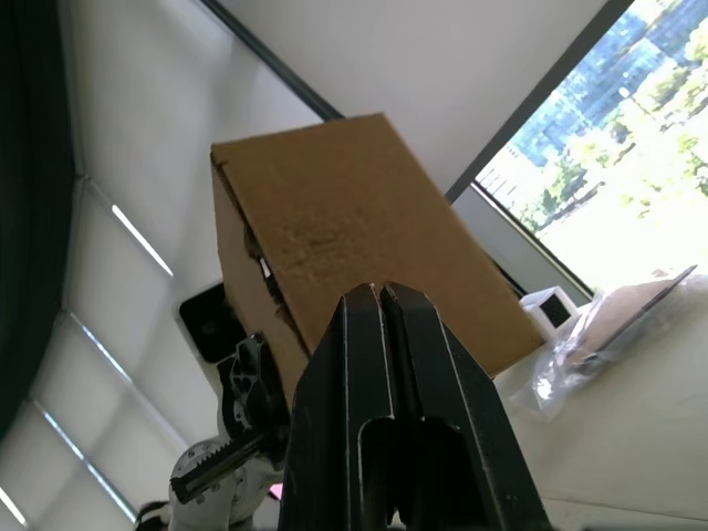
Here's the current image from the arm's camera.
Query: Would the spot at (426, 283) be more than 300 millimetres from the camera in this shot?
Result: No.
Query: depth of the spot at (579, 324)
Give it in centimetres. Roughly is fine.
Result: 50 centimetres.
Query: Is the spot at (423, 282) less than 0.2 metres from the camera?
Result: Yes.
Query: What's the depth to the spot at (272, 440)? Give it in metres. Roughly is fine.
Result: I'd estimate 0.20 metres.
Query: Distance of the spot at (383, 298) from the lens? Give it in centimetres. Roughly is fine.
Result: The camera is 9 centimetres from the spot at (383, 298).
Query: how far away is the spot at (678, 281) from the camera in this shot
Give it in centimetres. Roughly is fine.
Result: The spot at (678, 281) sits about 46 centimetres away.
